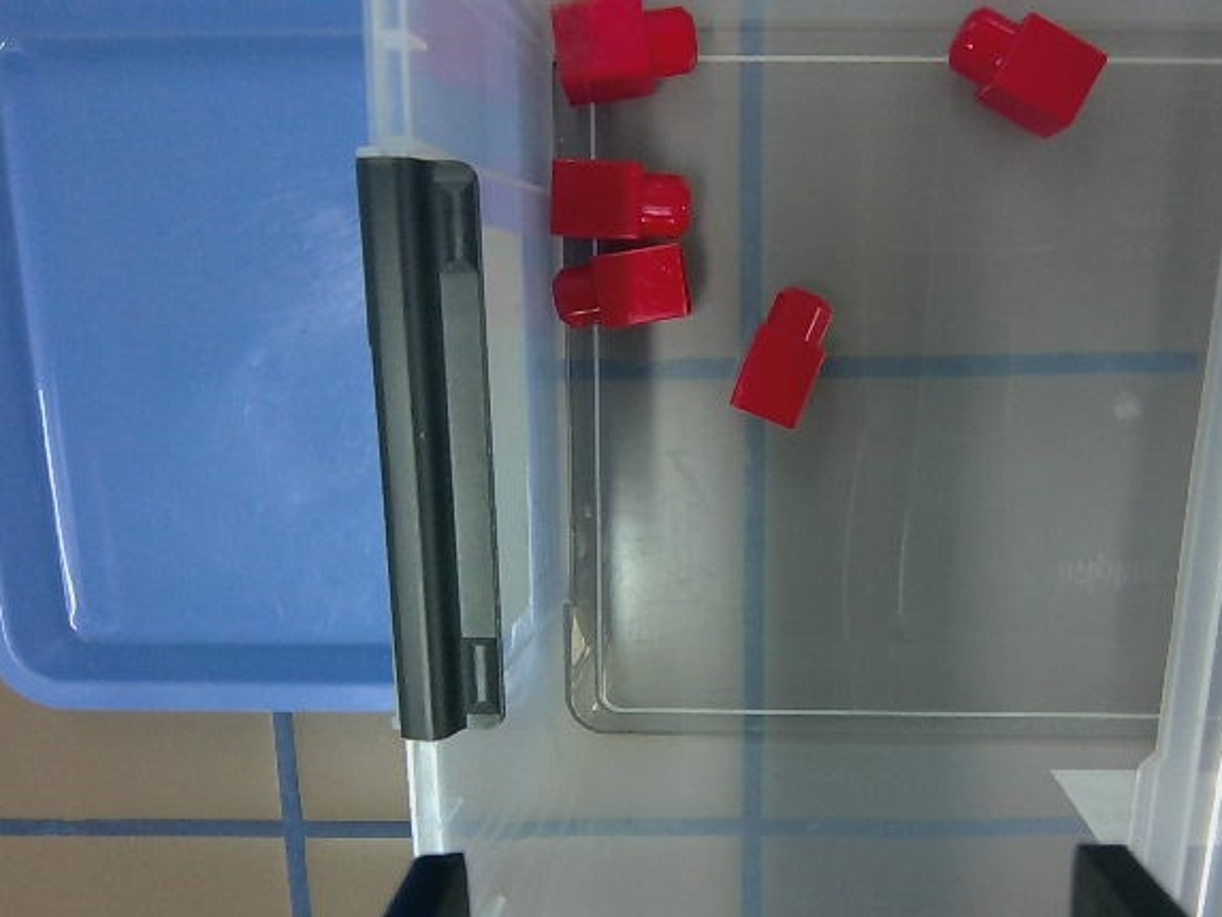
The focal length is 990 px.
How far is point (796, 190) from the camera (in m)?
0.436
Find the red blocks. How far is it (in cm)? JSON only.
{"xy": [785, 359], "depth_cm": 41.8}
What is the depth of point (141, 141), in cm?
43.9
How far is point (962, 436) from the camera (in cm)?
45.9
